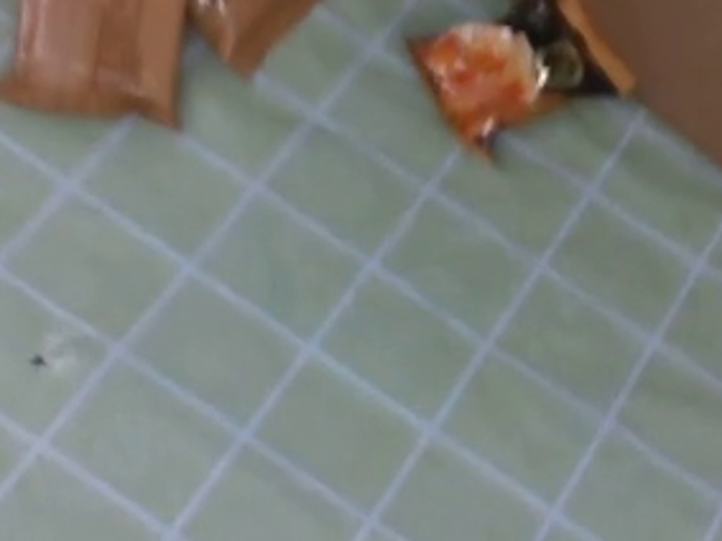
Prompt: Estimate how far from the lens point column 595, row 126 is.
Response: That's 59.0 centimeters.

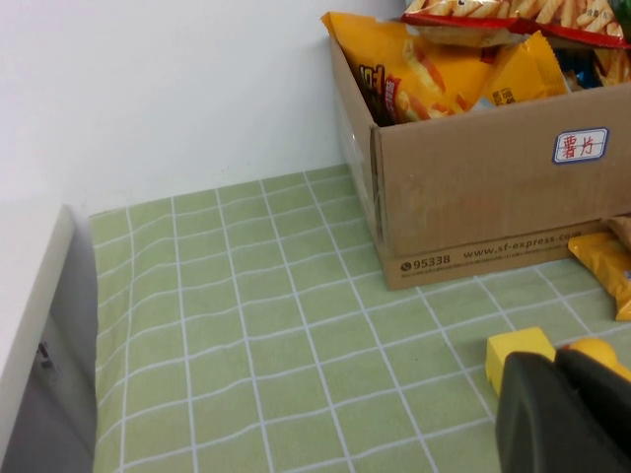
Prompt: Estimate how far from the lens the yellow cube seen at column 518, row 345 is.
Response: That's 40.4 centimeters.

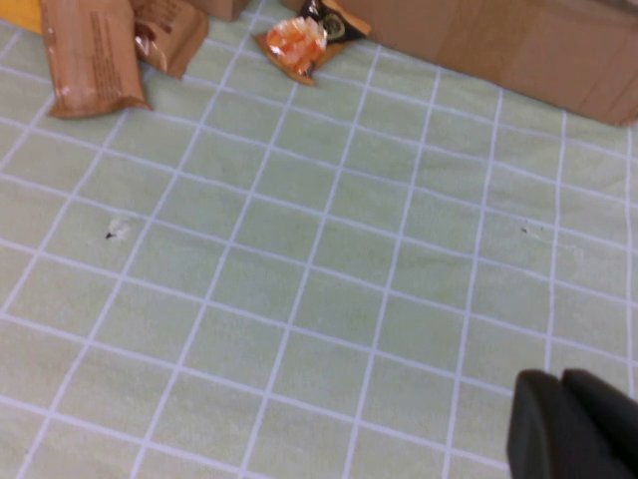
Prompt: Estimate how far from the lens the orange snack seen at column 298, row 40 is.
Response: That's 43.3 centimeters.

